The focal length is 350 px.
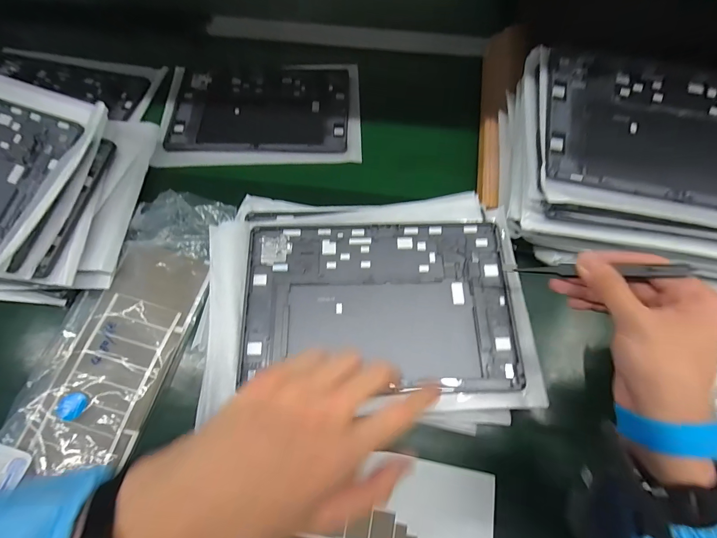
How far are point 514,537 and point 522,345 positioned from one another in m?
0.17

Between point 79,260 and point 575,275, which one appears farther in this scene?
point 79,260

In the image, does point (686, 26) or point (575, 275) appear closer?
point (575, 275)

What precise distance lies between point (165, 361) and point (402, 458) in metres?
0.28

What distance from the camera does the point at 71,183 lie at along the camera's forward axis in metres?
0.37

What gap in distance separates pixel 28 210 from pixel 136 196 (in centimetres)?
9.8

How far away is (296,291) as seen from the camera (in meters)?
0.34

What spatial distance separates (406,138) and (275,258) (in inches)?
10.44

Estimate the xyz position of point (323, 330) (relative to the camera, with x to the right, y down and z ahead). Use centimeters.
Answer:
(-3.3, 5.8, 33.1)

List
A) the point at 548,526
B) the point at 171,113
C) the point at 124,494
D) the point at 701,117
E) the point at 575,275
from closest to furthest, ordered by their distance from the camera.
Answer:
the point at 124,494 → the point at 575,275 → the point at 548,526 → the point at 701,117 → the point at 171,113

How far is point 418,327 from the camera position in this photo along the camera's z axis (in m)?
0.34

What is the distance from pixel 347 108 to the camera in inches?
20.67

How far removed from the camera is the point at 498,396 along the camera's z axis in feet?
1.03

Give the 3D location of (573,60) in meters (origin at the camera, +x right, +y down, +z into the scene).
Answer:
(0.237, -0.229, 0.385)

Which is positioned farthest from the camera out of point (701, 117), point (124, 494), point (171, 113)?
point (171, 113)

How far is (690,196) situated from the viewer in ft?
1.11

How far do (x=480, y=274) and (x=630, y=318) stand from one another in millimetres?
130

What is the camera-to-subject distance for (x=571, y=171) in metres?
0.34

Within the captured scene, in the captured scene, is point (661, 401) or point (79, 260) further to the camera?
point (79, 260)

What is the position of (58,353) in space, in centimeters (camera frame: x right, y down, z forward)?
(-31.1, 8.8, 36.3)

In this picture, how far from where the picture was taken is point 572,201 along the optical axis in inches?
13.14

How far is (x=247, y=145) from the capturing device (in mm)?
491

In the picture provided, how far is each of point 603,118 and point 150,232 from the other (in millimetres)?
520
